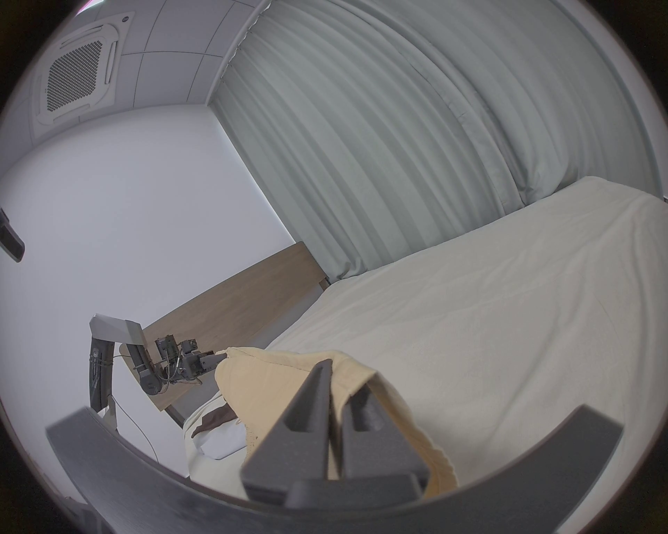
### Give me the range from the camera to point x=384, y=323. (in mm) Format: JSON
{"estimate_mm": 602}

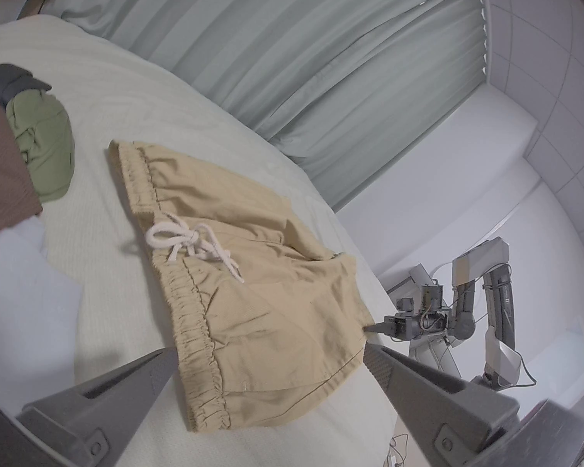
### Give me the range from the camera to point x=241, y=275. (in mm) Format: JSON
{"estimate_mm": 228}

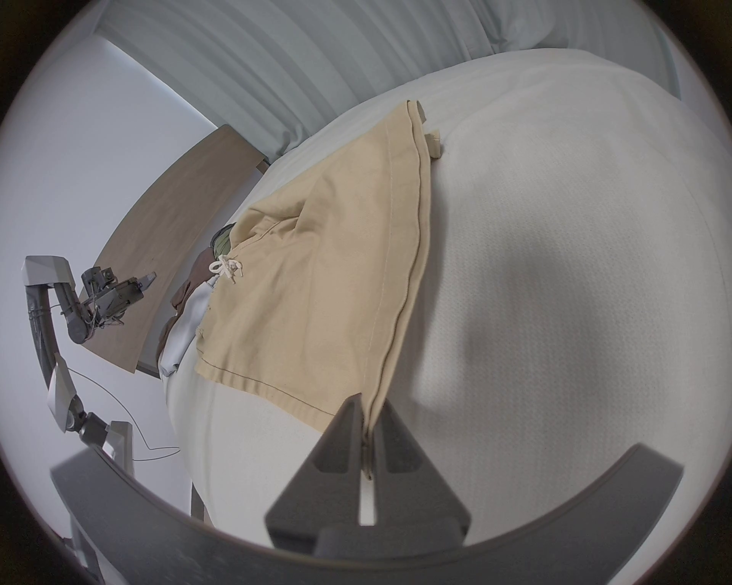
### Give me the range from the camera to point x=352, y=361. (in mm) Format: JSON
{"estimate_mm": 108}

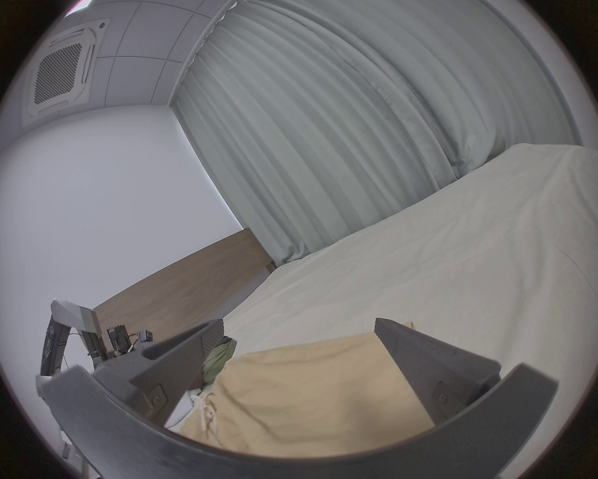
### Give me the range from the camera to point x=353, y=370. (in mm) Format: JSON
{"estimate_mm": 196}

